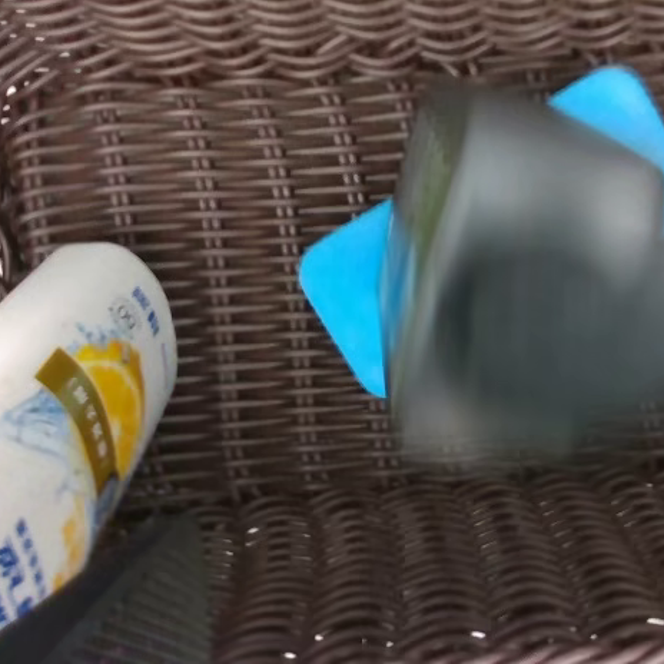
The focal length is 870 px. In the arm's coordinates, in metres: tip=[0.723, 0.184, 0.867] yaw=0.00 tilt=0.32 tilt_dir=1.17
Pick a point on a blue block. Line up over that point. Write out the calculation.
Blue block: pixel (342, 301)
Where the gripper would land: (404, 364)
Gap right in the image: about -0.019 m
Gap up in the image: about 0.022 m
Image right, in the arm's axes = (cos(yaw), sin(yaw)) = (cos(0.00), sin(0.00)) = (1.000, 0.000)
Image up, in the arm's axes = (-sin(yaw), cos(yaw)) = (0.000, 1.000)
Move = gap right * image right + gap up * image up = -0.019 * (1.000, 0.000) + 0.022 * (0.000, 1.000) = (-0.019, 0.022) m
Target = tip + move = (0.723, 0.184) + (-0.019, 0.022) = (0.704, 0.206) m
Length of the move = sqrt((-0.019)^2 + 0.022^2) = 0.029 m
Already lined up (within 0.02 m)? 0.029 >= 0.02, so no
